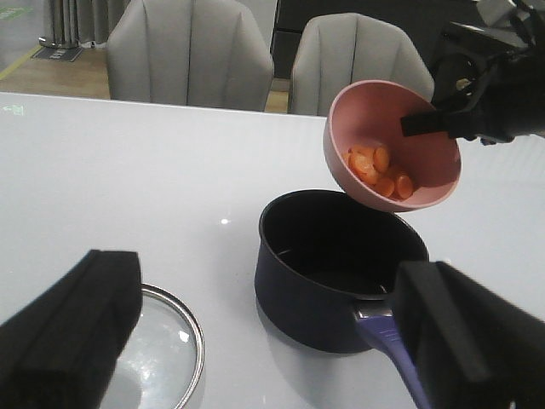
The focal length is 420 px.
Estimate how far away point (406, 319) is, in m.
0.10
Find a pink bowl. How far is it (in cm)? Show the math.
Position in the image: (368, 110)
Edges: (324, 146), (456, 146)
Size in the image = 456 - 324 = 132 px
Actual size: about 12.9 cm
Depth = focal length * actual size / size in the image = 420 * 12.9 / 132 = 41.0 cm
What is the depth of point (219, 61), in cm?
129.1
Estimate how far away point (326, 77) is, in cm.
134.8
